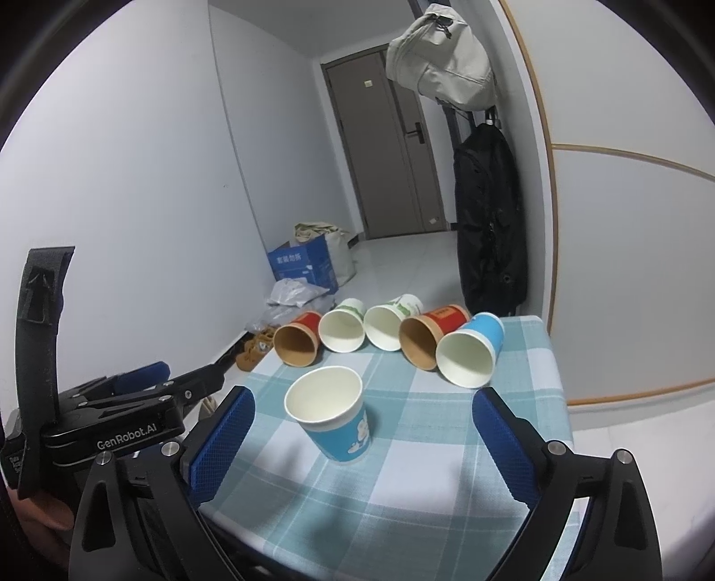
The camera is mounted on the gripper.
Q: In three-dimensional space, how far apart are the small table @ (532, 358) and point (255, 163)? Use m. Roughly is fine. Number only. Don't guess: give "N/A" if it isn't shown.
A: 1.7
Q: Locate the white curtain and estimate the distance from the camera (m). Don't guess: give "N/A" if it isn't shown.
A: N/A
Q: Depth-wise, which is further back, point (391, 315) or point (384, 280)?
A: point (384, 280)
